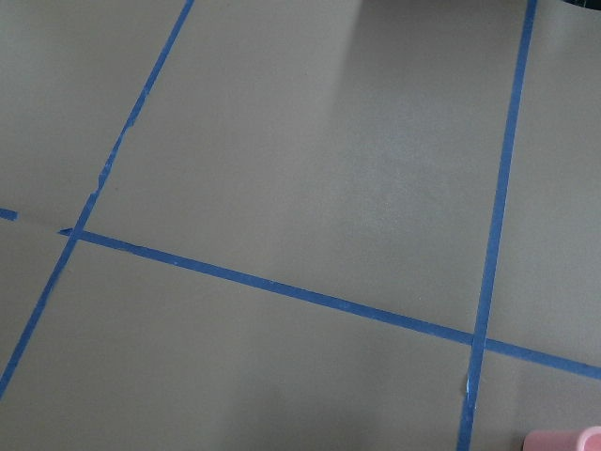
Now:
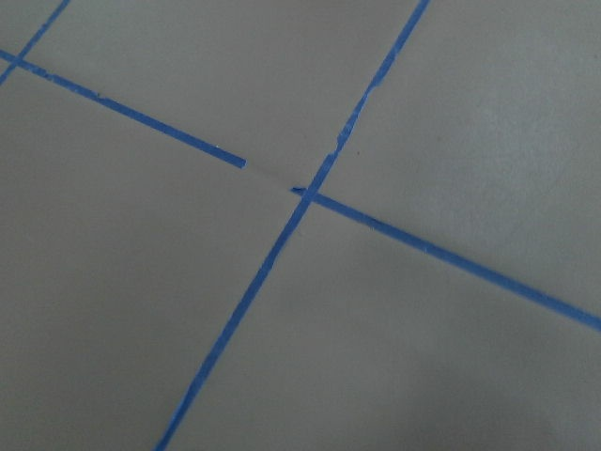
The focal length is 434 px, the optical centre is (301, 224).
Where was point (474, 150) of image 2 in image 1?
[214, 170]
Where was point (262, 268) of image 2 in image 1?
[36, 308]
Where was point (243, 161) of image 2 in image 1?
[15, 213]
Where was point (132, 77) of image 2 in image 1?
out of view
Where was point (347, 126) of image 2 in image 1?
[107, 166]
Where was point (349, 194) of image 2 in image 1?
[111, 226]
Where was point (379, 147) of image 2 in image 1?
[135, 181]
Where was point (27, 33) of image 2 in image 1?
out of view
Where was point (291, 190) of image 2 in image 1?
[59, 232]
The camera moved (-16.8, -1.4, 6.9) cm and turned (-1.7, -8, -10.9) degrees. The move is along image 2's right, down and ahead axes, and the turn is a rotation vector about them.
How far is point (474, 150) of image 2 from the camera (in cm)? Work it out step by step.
In image 1: (214, 170)
Lens distortion: small
Without the rotation = (214, 170) rotated by (1.7, 8, 10.9) degrees = (288, 148)
Shift in x = 288 - 474 = -186 px
Pixels from centre = 288 - 301 = -13 px
Depth = (focal length * move right - pixels from centre * move ahead) / shift = (434 * (-16.8) - (-13) * 6.9) / (-186) = (-7291.2 - (-89.7)) / (-186) = -7201.5 / (-186) = 38.7 cm
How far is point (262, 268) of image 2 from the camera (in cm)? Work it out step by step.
In image 1: (36, 308)
Lens distortion: small
Without the rotation = (36, 308) rotated by (1.7, 8, 10.9) degrees = (105, 247)
Shift in x = 105 - 262 = -157 px
Pixels from centre = 105 - 301 = -196 px
Depth = (focal length * move right - pixels from centre * move ahead) / shift = (434 * (-16.8) - (-196) * 6.9) / (-157) = (-7291.2 - (-1352.4)) / (-157) = -5938.8 / (-157) = 37.8 cm
